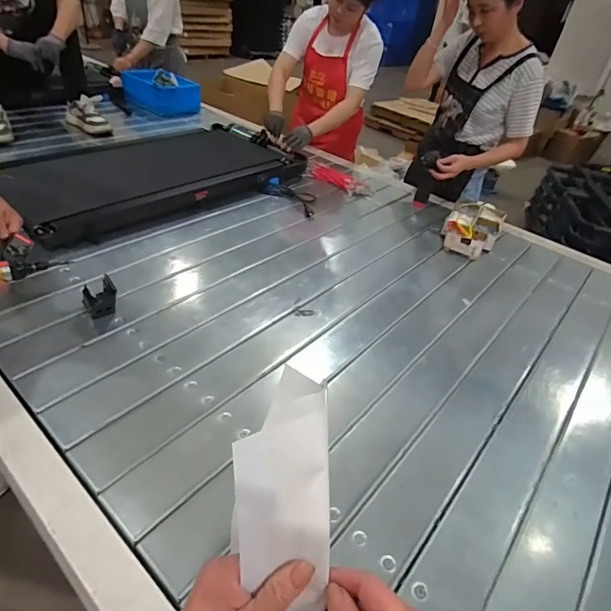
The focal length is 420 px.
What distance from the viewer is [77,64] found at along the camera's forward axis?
1983 millimetres

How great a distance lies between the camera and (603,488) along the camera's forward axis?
75.3 cm

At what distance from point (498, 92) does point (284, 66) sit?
0.972 meters

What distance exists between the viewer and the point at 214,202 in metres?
1.517

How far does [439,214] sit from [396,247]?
43.6 centimetres

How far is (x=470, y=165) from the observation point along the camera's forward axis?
157.1cm

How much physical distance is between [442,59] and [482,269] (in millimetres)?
916

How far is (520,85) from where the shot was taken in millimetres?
1523

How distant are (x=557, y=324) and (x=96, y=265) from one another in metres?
1.257

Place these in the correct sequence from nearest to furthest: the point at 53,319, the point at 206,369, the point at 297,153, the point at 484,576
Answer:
the point at 484,576
the point at 206,369
the point at 53,319
the point at 297,153

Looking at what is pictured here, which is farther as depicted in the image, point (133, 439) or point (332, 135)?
point (332, 135)

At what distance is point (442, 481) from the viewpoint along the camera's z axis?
2.357 ft

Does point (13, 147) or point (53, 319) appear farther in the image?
point (13, 147)

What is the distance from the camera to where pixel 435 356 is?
100.6 cm

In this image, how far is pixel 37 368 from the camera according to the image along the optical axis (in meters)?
0.826

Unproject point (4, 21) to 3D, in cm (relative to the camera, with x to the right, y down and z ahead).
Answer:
(-143.5, -135.6, 200.8)

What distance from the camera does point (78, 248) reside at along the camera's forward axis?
1.157 m

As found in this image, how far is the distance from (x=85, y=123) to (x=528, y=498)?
2295 millimetres

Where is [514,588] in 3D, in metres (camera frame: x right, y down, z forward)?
(0.296, 0.401, 0.596)

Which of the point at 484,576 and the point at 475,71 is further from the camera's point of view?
the point at 475,71

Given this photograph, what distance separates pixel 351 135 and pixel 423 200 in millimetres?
702

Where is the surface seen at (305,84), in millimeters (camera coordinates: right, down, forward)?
(2, -1083, 2064)

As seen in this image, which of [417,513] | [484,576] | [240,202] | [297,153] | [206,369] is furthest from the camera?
[297,153]
